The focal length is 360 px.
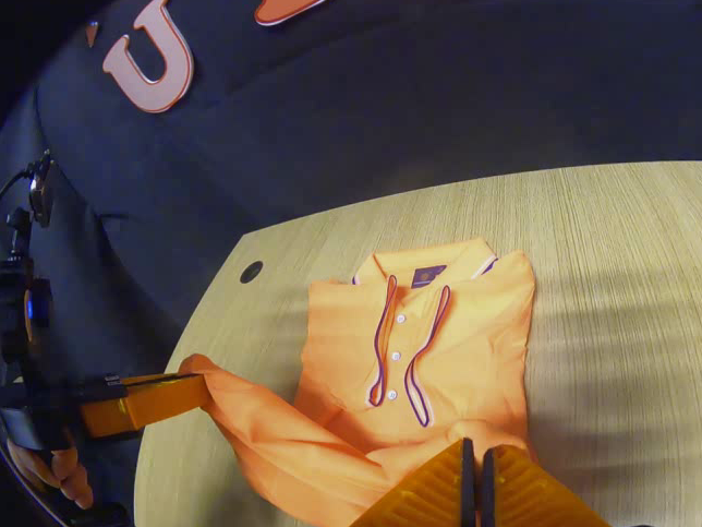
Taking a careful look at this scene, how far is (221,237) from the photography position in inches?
29.98

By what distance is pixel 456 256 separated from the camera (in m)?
0.396

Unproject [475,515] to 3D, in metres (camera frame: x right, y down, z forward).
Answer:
(0.030, 0.086, 0.075)

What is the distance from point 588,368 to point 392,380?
0.171 m

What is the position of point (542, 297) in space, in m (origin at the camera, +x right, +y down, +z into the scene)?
(0.180, 0.035, 0.295)

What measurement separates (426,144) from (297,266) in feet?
0.953

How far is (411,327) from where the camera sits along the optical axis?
33.1 cm

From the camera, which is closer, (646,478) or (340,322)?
(646,478)

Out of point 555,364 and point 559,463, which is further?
point 555,364

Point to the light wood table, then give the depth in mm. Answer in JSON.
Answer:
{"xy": [698, 336], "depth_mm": 173}

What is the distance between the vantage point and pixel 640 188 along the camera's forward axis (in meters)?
0.329

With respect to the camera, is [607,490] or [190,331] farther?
[190,331]

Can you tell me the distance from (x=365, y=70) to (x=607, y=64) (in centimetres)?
29.4

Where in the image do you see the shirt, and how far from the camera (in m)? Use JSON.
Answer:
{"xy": [436, 347], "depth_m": 0.296}

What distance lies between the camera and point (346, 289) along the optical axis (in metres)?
0.424

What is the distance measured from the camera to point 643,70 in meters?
0.243

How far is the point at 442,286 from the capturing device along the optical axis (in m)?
0.361

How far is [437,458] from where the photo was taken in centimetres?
11.4

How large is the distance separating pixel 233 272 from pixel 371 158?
1.161 ft
